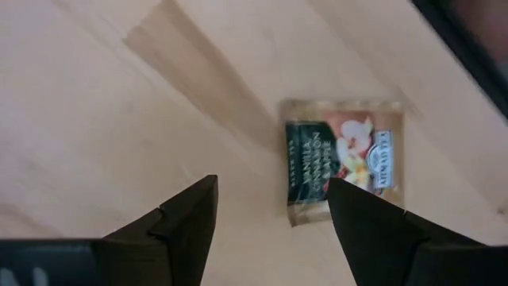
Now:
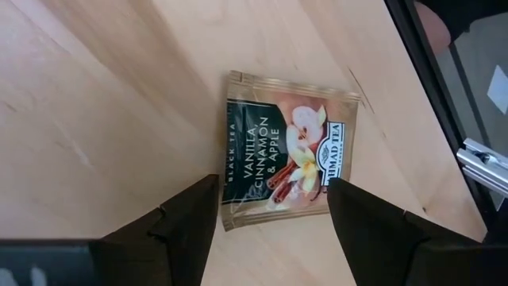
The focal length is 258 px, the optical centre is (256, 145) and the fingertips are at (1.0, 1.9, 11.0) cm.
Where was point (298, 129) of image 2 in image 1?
[347, 140]
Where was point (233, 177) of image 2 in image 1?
[295, 182]
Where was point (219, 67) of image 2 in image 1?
[276, 95]
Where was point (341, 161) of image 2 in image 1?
[393, 165]
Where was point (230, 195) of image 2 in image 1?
[294, 198]
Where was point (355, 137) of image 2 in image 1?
[404, 142]
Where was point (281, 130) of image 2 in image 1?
[332, 142]
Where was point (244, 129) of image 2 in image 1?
[300, 144]
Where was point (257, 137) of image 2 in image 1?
[312, 149]
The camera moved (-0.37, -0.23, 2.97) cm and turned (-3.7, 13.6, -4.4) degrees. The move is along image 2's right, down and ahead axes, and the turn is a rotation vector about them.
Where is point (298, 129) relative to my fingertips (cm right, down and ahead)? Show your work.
Same point in image 1: (347, 140)
Lens distortion: small
Corrected for the turn = (347, 140) rotated by (3.7, -13.6, 4.4) degrees = (283, 128)
Disparity in x = 283 - 298 = -15 px
Pixels from centre = 283 - 256 = 27 px
Depth = (focal length * move right - pixels from centre * move ahead) / disparity = (258 * (-0.37) - 27 * 2.97) / (-15) = (-95.46 - 80.19) / (-15) = -175.65 / (-15) = 11.7 cm
Right of the camera = (x - centre x) * depth / focal length = (298 - 256) * 11.7 / 258 = 1.9 cm
Down from the camera = (y - centre y) * depth / focal length = (129 - 145) * 11.7 / 258 = -0.7 cm
Offset = (right, down, depth) - fingertips = (1.9, -0.7, 11.7) - (1.0, 1.9, 11.0) = (0.9, -2.6, 0.7) cm
If I closed now, would that point be between the fingertips? no
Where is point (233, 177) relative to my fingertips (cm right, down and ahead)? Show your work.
Same point in image 1: (295, 182)
Lens distortion: small, but the point shifts too little to triangulate reliably
Depth ≈ 10.9 cm
Right of the camera = (x - centre x) * depth / focal length = (233 - 256) * 10.9 / 258 = -1.0 cm
Down from the camera = (y - centre y) * depth / focal length = (177 - 145) * 10.9 / 258 = 1.4 cm
Offset = (right, down, depth) - fingertips = (-1.0, 1.4, 10.9) - (1.0, 1.9, 11.0) = (-2.0, -0.5, -0.1) cm
If I closed now, would that point be between the fingertips? yes
